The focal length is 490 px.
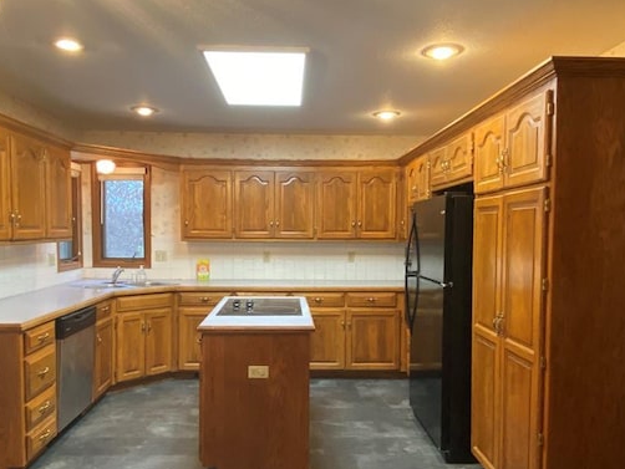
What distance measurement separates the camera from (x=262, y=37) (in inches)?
102

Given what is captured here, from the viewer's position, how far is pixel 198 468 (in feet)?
9.15

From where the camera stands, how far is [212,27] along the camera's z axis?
2459 millimetres

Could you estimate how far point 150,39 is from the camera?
2.59m

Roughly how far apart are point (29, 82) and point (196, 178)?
69.1 inches

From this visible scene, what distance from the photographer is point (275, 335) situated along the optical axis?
8.63 feet

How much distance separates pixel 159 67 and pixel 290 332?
181 centimetres

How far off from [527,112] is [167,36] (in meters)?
1.81

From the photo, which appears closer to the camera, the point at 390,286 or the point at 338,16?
the point at 338,16

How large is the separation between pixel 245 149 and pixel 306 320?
2799mm

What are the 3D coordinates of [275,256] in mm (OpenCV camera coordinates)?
(-393, 242, 5176)

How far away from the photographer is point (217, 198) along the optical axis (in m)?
4.87

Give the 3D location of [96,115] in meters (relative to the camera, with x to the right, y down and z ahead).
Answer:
(-1.90, -1.05, 4.30)

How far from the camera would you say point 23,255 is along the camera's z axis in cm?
378

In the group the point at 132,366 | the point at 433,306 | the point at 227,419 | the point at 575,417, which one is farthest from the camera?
the point at 132,366

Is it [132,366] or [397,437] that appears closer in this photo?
[397,437]

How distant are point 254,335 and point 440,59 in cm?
191

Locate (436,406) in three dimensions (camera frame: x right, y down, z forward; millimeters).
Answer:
(786, 1093, 3062)

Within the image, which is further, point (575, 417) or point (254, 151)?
point (254, 151)

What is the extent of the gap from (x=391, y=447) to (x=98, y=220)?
368 centimetres

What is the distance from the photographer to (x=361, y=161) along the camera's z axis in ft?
16.1

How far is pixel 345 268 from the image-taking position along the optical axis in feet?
17.1

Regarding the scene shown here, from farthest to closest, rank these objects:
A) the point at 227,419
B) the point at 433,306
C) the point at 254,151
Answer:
the point at 254,151
the point at 433,306
the point at 227,419
